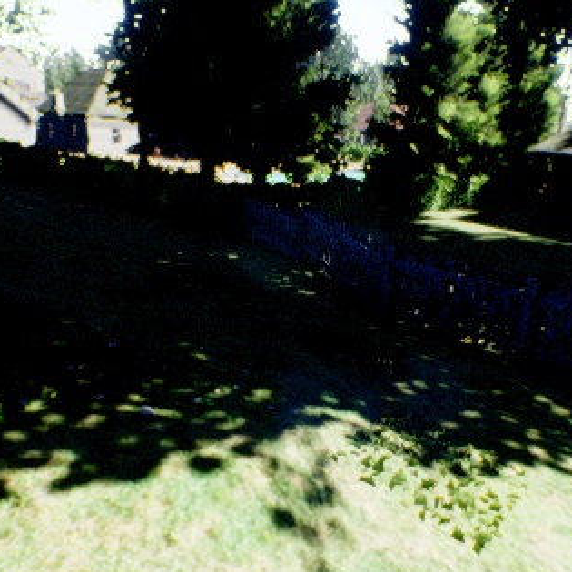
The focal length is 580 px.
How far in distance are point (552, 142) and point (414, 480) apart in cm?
2835

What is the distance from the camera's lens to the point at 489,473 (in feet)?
16.4

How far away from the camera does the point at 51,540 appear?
357 centimetres

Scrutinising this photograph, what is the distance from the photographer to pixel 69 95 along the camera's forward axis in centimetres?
6156

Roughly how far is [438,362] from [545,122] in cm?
4011

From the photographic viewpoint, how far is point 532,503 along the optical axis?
461 centimetres

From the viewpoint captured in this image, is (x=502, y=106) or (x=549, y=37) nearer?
(x=549, y=37)

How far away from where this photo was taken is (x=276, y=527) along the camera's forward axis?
12.7 feet

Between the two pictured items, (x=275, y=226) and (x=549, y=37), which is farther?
(x=549, y=37)

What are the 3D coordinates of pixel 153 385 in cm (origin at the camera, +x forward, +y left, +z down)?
(568, 124, 98)

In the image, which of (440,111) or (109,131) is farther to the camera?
(109,131)

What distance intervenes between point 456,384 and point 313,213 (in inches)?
291

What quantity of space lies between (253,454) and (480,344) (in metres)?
5.43

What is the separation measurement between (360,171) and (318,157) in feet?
91.5

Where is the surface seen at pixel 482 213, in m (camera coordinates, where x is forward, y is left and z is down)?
(31.81, -11.09, -4.00)

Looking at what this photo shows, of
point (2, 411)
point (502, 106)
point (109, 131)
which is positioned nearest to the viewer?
point (2, 411)

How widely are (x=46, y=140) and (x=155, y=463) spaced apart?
213 feet

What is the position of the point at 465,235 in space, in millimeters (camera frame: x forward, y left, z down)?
(24715, -7907, -2157)

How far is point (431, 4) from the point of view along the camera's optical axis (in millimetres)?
30299

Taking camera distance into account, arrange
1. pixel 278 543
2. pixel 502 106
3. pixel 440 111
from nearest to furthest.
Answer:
pixel 278 543 < pixel 440 111 < pixel 502 106

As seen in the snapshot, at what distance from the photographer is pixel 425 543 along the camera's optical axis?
396 centimetres

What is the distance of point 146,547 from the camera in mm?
3534

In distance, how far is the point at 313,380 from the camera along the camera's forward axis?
631 centimetres
